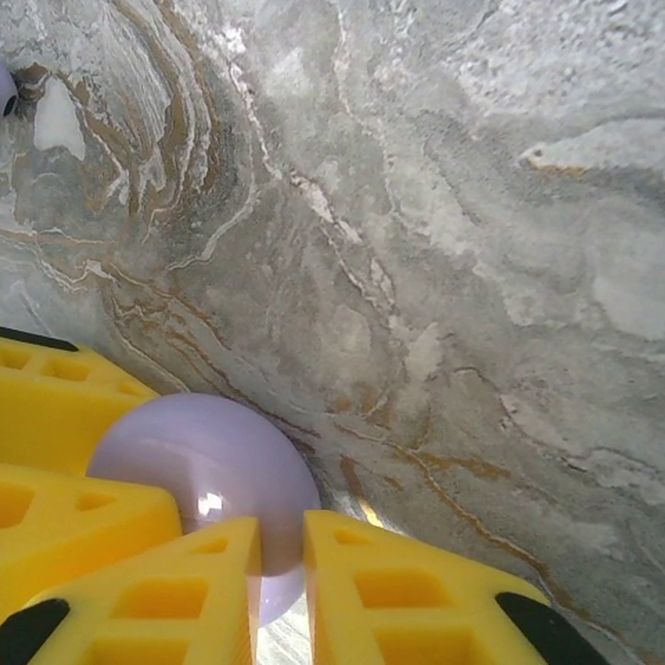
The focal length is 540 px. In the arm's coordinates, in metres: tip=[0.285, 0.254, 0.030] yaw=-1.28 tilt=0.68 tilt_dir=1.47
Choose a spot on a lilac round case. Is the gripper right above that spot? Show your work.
Lilac round case: at (200, 446)
Going straight down, the gripper lands at: (281, 537)
Gap right in the image ~ -0.014 m
Gap up in the image ~ 0.016 m
Image right, in the arm's axes = (cos(yaw), sin(yaw)) = (cos(-1.28), sin(-1.28)) = (0.287, -0.958)
Image up, in the arm's axes = (-sin(yaw), cos(yaw)) = (0.958, 0.287)
Move = gap right * image right + gap up * image up = -0.014 * (0.287, -0.958) + 0.016 * (0.958, 0.287) = (0.011, 0.018) m
Target = tip + move = (0.285, 0.254) + (0.011, 0.018) = (0.296, 0.272) m
Distance to move = sqrt(0.011**2 + 0.018**2) = 0.021 m
Lined up (within 0.02 m)? 0.021 >= 0.02, so no
